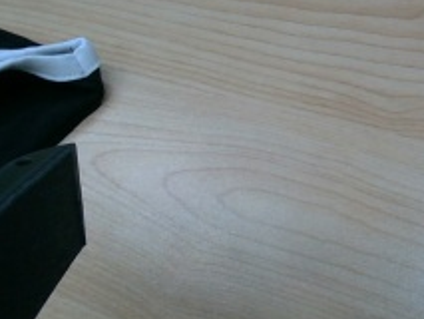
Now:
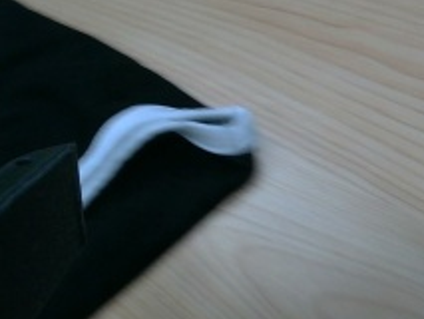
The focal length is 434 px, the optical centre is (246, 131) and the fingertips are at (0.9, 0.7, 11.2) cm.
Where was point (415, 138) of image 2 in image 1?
[247, 46]
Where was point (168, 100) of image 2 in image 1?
[8, 45]
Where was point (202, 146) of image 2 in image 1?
[46, 77]
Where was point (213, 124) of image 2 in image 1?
[54, 55]
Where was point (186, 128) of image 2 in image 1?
[25, 62]
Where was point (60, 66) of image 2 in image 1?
out of view
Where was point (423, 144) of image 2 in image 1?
[254, 49]
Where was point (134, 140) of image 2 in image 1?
out of view
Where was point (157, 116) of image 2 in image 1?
out of view
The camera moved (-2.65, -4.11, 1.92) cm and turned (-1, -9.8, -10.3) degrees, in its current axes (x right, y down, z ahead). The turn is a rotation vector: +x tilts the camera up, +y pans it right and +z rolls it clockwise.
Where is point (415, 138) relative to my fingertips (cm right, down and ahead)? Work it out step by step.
Match in image 1: (247, 46)
Lens distortion: small
With the camera's turn undone = (247, 46) rotated by (1, 9.8, 10.3) degrees = (338, 45)
Parallax in y = 45 - 138 = -93 px
Pixels from centre = 45 - 131 = -86 px
Depth = (focal length · move down - pixels from centre · move ahead) / parallax = (434 · (-4.11) - (-86) · 1.92) / (-93) = (-1783.74 - (-165.12)) / (-93) = -1618.62 / (-93) = 17.4 cm
Right of the camera = (x - centre x) · depth / focal length = (415 - 246) · 17.4 / 434 = 6.8 cm
Down from the camera = (y - centre y) · depth / focal length = (138 - 131) · 17.4 / 434 = 0.3 cm
Offset = (right, down, depth) - fingertips = (6.8, 0.3, 17.4) - (0.9, 0.7, 11.2) = (5.9, -0.4, 6.2) cm
Between the fingers? no
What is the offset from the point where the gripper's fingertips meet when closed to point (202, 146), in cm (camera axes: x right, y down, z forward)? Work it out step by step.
Match in image 1: (46, 77)
Lens distortion: small
With the camera's turn undone = (46, 77) rotated by (1, 9.8, 10.3) degrees = (142, 46)
Parallax in y = 46 - 146 = -100 px
Pixels from centre = 46 - 131 = -85 px
Depth = (focal length · move down - pixels from centre · move ahead) / parallax = (434 · (-4.11) - (-85) · 1.92) / (-100) = (-1783.74 - (-163.2)) / (-100) = -1620.54 / (-100) = 16.2 cm
Right of the camera = (x - centre x) · depth / focal length = (202 - 246) · 16.2 / 434 = -1.6 cm
Down from the camera = (y - centre y) · depth / focal length = (146 - 131) · 16.2 / 434 = 0.6 cm
Offset = (right, down, depth) - fingertips = (-1.6, 0.6, 16.2) - (0.9, 0.7, 11.2) = (-2.5, -0.1, 5.0) cm
Between the fingers? no
